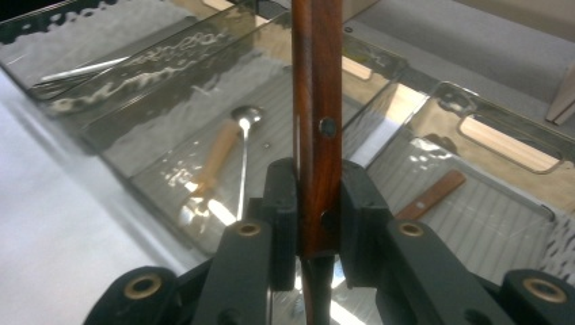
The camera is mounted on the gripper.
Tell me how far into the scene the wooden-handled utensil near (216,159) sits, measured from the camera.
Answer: About 28.3 centimetres.
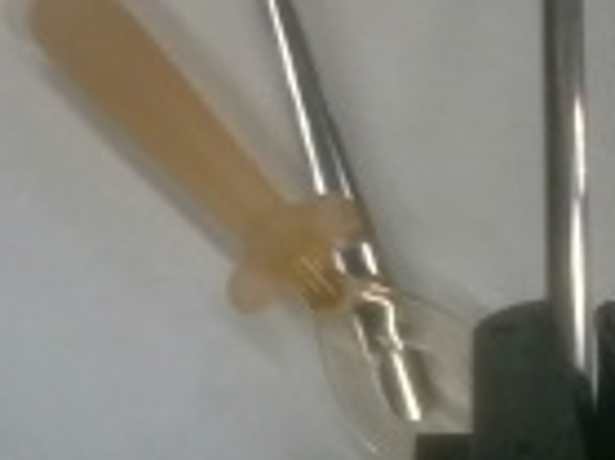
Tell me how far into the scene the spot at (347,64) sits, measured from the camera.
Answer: About 19.7 centimetres.
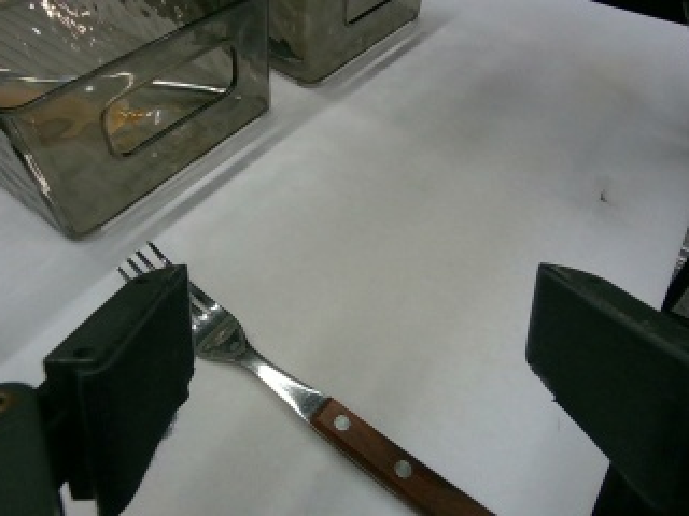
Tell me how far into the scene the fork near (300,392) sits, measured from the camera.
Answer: About 18.7 centimetres.
